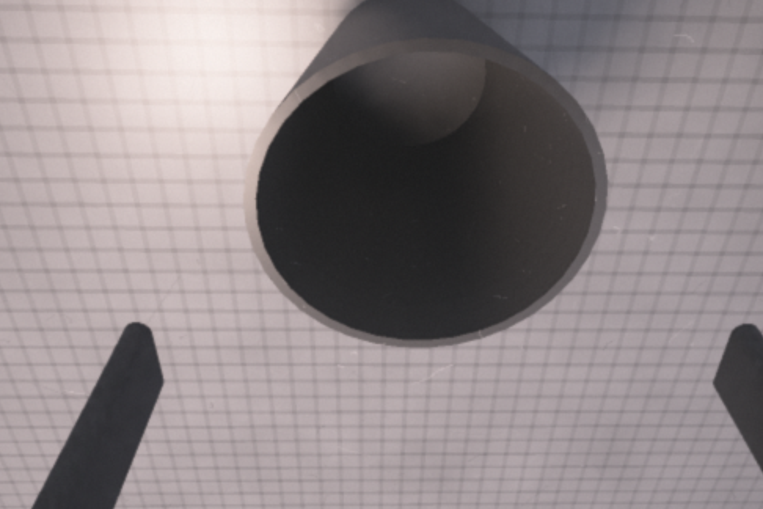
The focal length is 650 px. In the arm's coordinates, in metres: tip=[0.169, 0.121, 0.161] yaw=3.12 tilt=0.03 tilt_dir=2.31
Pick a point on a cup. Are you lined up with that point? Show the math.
Cup: at (423, 179)
Where the gripper would land: (407, 67)
Offset right in the picture ≈ 0.006 m
Offset up in the picture ≈ -0.035 m
Picture right, in the arm's axes = (cos(yaw), sin(yaw)) = (cos(3.12), sin(3.12)) = (-1.000, 0.022)
Picture up, in the arm's axes = (-sin(yaw), cos(yaw)) = (-0.022, -1.000)
Move = offset right × picture right + offset up × picture up = 0.006 × (-1.000, 0.022) + (-0.035) × (-0.022, -1.000) = (-0.005, 0.035) m
New position = tip + move = (0.169, 0.121) + (-0.005, 0.035) = (0.164, 0.156) m
Distance to move = √((-0.005)² + 0.035²) = 0.035 m
Lined up (within 0.02 m)? 0.035 ≥ 0.02, so no
